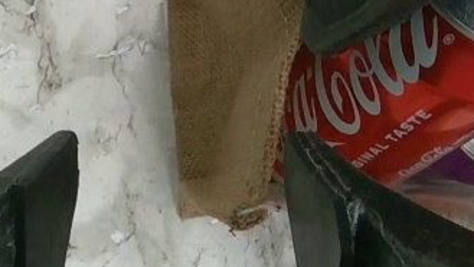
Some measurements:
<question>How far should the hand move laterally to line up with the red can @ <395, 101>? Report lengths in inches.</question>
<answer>2.3in right</answer>
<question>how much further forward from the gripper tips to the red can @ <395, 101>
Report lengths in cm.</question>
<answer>1.0cm</answer>
